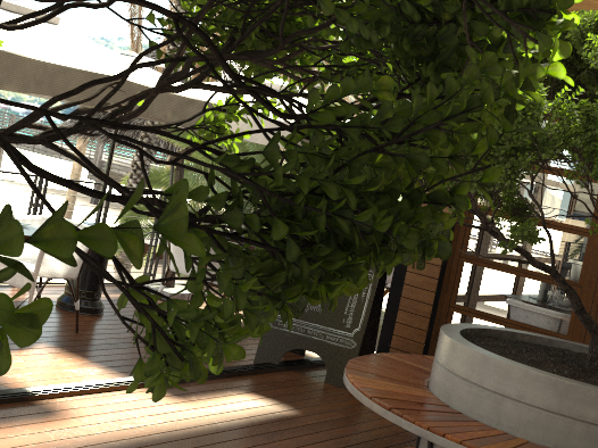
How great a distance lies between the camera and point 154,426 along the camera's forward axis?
561 centimetres

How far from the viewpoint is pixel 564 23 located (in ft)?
3.45

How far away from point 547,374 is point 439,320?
418 cm

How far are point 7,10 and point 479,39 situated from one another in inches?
220

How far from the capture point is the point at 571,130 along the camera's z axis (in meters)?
4.34

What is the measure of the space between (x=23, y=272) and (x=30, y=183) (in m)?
0.45

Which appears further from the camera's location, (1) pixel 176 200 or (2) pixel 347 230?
(2) pixel 347 230

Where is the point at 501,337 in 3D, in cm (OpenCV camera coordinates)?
(122, 68, 628)

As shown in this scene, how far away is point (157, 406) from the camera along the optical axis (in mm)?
6021

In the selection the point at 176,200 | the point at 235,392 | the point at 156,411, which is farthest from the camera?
the point at 235,392

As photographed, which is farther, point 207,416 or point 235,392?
point 235,392

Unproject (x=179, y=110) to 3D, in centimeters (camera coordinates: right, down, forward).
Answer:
(-79, -74, 656)

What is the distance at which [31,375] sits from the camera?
6.05 meters

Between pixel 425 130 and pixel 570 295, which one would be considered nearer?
pixel 425 130

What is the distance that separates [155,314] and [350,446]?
210 inches

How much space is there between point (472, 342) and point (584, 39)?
1814 millimetres

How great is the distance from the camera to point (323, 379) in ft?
25.6

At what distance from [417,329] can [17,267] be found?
28.9 ft

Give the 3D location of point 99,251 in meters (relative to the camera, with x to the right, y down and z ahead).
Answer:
(-0.09, 0.01, 0.46)

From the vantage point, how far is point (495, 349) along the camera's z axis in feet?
18.4

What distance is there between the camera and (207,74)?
1.58 metres

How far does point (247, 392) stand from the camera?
6.85 meters

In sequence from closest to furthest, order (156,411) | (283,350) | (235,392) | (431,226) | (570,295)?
(431,226) < (570,295) < (156,411) < (235,392) < (283,350)
